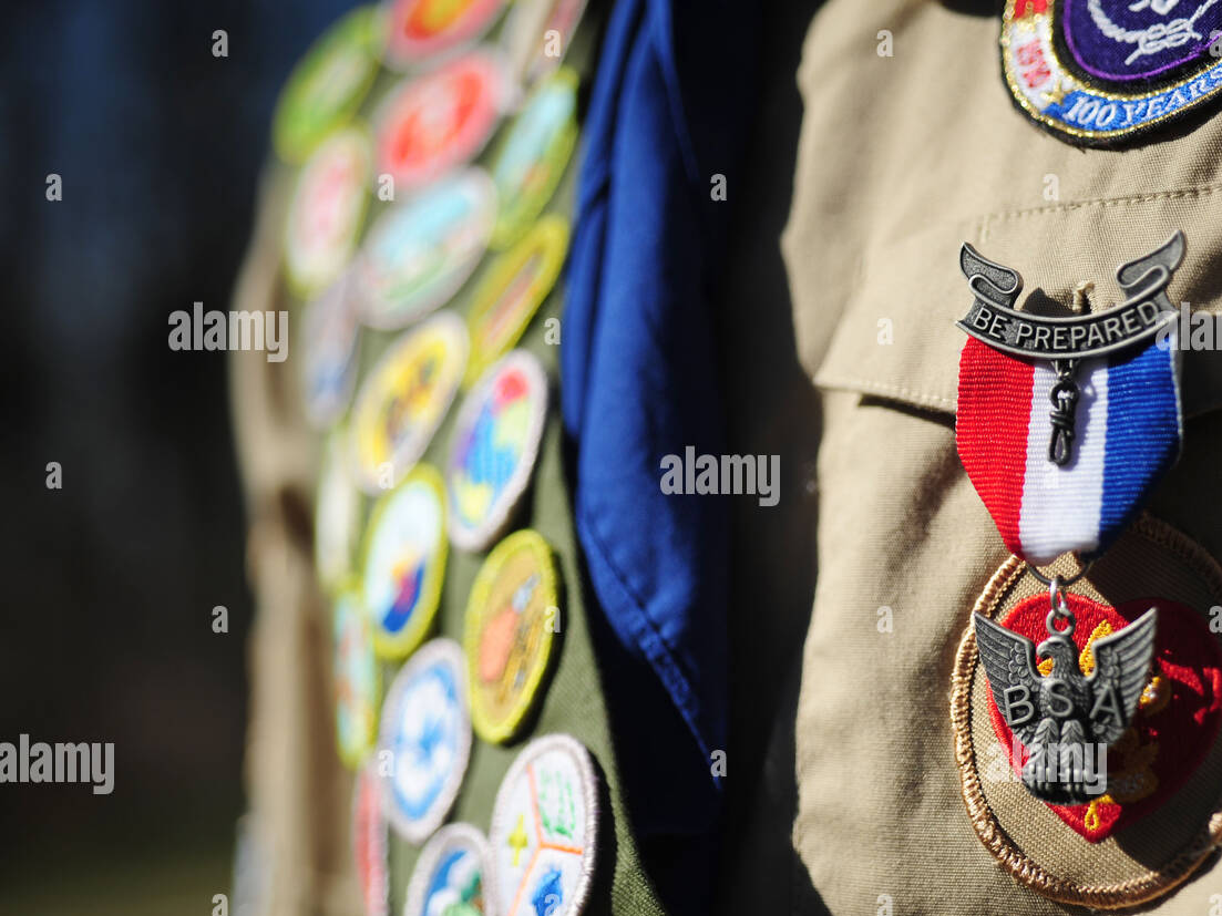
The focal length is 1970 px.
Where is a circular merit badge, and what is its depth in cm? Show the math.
Position in the image: (1156, 737)
Edge pixels: (1064, 902), (1158, 522)
Apparent size = √((1158 - 1064)² + (902 - 522)²) = 391 px
Real size ≈ 6.2 cm
Distance from the camera = focal length · real size / apparent size = 1970 · 6.2 / 391 = 31.2 cm
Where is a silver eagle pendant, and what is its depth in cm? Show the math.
Position in the image: (1066, 698)
Edge pixels: (1064, 595), (1064, 802)
Apparent size = 802 - 595 = 207 px
Real size ≈ 3.3 cm
Distance from the camera = focal length · real size / apparent size = 1970 · 3.3 / 207 = 31.4 cm
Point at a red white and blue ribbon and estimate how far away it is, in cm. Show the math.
Position in the image: (1099, 458)
Edge pixels: (966, 470), (1180, 414)
Apparent size = √((1180 - 966)² + (470 - 414)²) = 221 px
Real size ≈ 3.5 cm
Distance from the camera = focal length · real size / apparent size = 1970 · 3.5 / 221 = 31.2 cm
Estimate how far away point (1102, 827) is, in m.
0.317
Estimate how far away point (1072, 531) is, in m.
0.312
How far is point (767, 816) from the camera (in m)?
0.357
